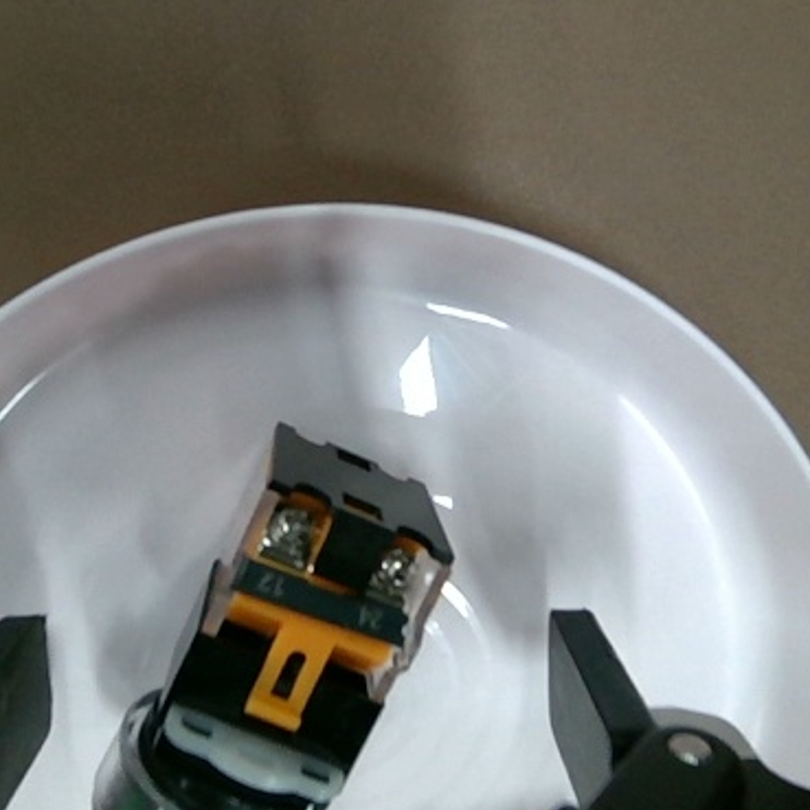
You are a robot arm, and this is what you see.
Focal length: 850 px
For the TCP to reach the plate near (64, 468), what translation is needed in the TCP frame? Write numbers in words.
Left by four centimetres; up by four centimetres; back by two centimetres.
